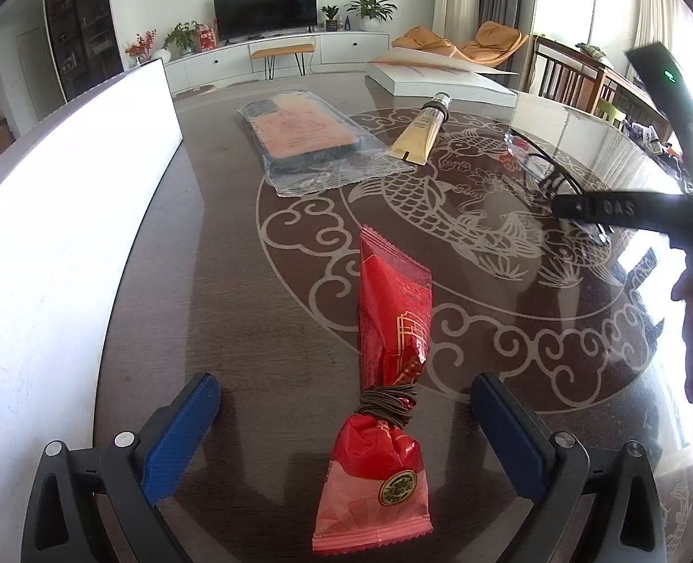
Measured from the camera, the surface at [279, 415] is 106 millimeters away.
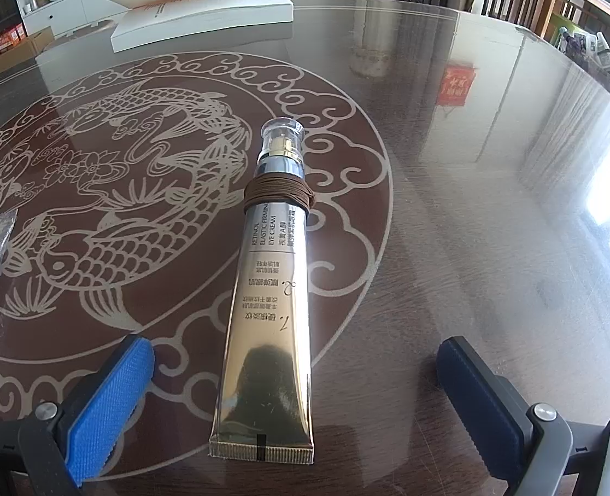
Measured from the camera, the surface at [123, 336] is 114 millimeters away.
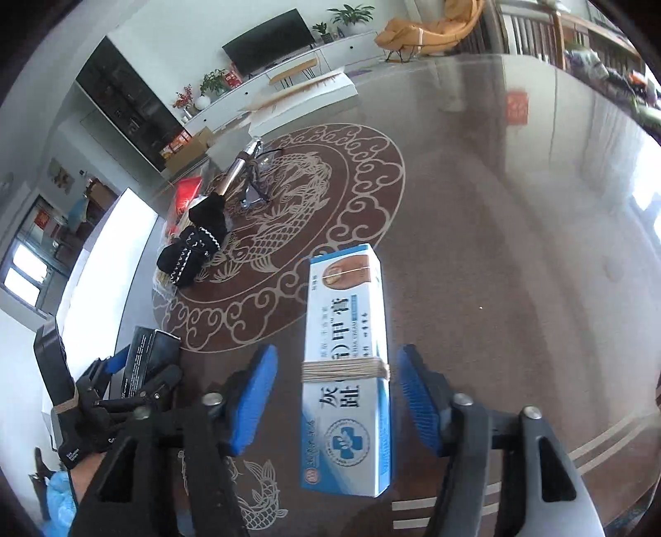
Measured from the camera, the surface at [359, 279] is 144 millimeters away.
